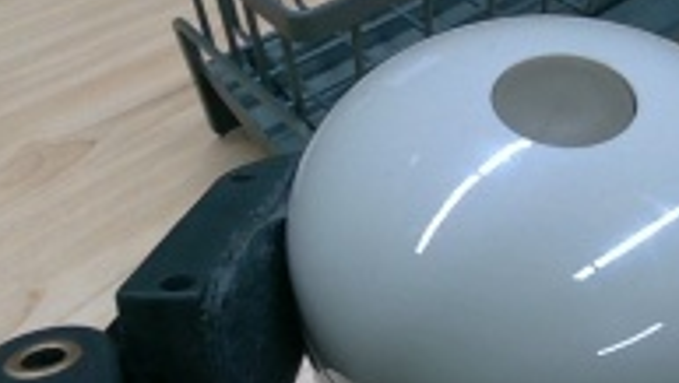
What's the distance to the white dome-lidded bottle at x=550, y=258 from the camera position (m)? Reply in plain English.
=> The white dome-lidded bottle at x=550, y=258 sits about 0.070 m away.
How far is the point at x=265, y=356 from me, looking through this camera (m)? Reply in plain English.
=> 0.089 m from the camera.
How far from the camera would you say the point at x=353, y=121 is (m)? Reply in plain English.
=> The camera is 0.090 m from the point at x=353, y=121.
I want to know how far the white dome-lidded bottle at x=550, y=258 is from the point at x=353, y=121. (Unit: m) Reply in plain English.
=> I get 0.031 m.
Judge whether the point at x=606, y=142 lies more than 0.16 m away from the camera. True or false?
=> false
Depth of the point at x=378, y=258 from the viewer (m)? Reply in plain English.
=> It's 0.077 m away.
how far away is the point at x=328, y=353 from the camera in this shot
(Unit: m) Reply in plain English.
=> The point at x=328, y=353 sits about 0.080 m away.
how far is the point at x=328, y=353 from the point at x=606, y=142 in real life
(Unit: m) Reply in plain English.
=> Looks like 0.036 m.
